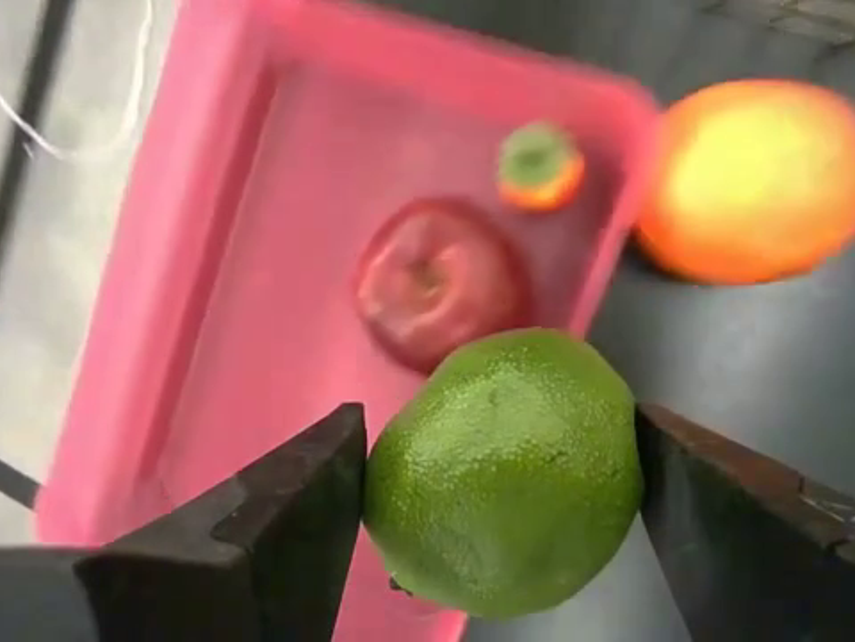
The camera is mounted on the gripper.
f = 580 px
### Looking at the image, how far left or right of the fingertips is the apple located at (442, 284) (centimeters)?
left by 1.2 cm

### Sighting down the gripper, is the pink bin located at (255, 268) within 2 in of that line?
no

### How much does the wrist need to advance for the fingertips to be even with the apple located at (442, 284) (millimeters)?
about 88 mm

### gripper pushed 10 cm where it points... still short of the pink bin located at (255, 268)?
yes

